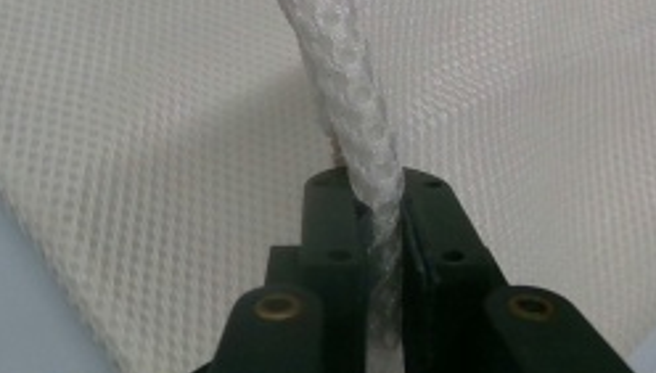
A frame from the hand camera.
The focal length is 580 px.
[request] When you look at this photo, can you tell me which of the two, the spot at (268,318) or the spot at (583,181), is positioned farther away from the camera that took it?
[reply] That's the spot at (583,181).
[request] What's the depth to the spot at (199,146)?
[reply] Its depth is about 18.0 centimeters.
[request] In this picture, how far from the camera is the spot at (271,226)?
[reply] About 17.4 centimeters from the camera.
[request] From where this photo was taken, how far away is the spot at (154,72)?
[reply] The depth is 18.7 centimeters.
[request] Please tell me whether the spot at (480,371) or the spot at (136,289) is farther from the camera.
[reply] the spot at (136,289)
